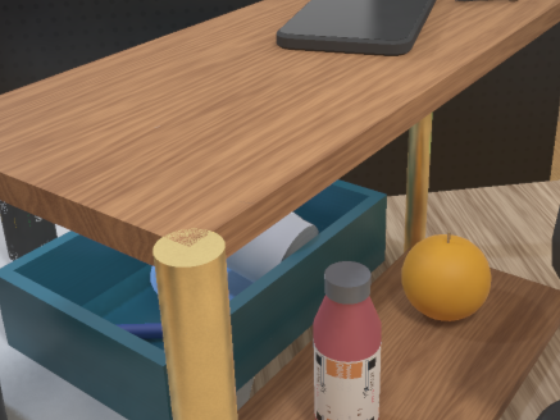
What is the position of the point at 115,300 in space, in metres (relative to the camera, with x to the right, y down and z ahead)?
(-0.153, 0.084, 0.734)

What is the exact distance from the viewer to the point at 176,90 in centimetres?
34.5

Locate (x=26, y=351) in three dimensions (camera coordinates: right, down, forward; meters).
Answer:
(-0.215, 0.119, 0.669)

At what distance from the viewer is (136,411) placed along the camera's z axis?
0.59 m

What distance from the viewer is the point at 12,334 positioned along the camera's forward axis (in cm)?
67.4

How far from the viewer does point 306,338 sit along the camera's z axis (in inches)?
26.83

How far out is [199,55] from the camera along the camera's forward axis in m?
0.39

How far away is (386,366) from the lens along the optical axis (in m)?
0.63

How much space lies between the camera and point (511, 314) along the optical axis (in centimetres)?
68.1

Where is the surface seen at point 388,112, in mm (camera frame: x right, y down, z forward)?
(44, -40, 315)

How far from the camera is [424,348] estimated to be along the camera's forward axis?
0.65m

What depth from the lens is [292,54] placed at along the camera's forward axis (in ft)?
1.26
